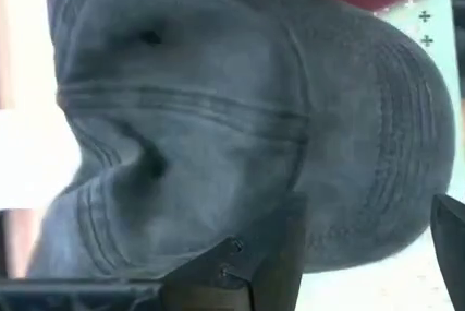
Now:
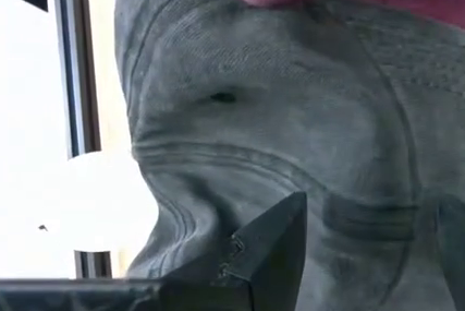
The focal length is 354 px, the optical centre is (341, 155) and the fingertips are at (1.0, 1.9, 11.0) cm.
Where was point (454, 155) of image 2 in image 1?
[336, 85]
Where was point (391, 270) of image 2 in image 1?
[289, 166]
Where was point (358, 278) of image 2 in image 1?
[263, 171]
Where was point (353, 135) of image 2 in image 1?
[259, 66]
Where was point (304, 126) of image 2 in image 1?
[222, 62]
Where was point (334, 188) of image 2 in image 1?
[244, 105]
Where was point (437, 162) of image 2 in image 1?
[323, 89]
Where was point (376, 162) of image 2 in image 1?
[276, 84]
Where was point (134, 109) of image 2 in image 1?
[63, 51]
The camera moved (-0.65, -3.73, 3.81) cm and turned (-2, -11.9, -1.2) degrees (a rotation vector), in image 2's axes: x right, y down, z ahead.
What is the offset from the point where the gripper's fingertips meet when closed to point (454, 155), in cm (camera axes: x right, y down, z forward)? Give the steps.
Match in image 1: (336, 85)
Lens distortion: small
Without the rotation = (336, 85) rotated by (2, 11.9, 1.2) degrees = (412, 71)
Disparity in y = 71 - 155 = -84 px
Pixels from centre = 71 - 155 = -84 px
Depth = (focal length * move down - pixels from centre * move ahead) / disparity = (354 * (-3.73) - (-84) * 3.81) / (-84) = (-1320.42 - (-320.04)) / (-84) = -1000.38 / (-84) = 11.9 cm
Right of the camera = (x - centre x) * depth / focal length = (454 - 341) * 11.9 / 354 = 3.8 cm
Down from the camera = (y - centre y) * depth / focal length = (155 - 155) * 11.9 / 354 = 0.0 cm
Offset = (right, down, depth) - fingertips = (3.8, 0.0, 11.9) - (1.0, 1.9, 11.0) = (2.8, -1.9, 0.9) cm
If I closed now, would that point be between the fingertips? no
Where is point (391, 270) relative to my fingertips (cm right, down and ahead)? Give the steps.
Match in image 1: (289, 166)
Lens distortion: small
Without the rotation = (289, 166) rotated by (2, 11.9, 1.2) degrees = (363, 153)
Disparity in y = 153 - 270 = -117 px
Pixels from centre = 153 - 155 = -2 px
Depth = (focal length * move down - pixels from centre * move ahead) / disparity = (354 * (-3.73) - (-2) * 3.81) / (-117) = (-1320.42 - (-7.62)) / (-117) = -1312.8 / (-117) = 11.2 cm
Right of the camera = (x - centre x) * depth / focal length = (391 - 341) * 11.2 / 354 = 1.6 cm
Down from the camera = (y - centre y) * depth / focal length = (270 - 155) * 11.2 / 354 = 3.6 cm
Offset = (right, down, depth) - fingertips = (1.6, 3.6, 11.2) - (1.0, 1.9, 11.0) = (0.6, 1.7, 0.2) cm
If I closed now, would that point be between the fingertips? maybe
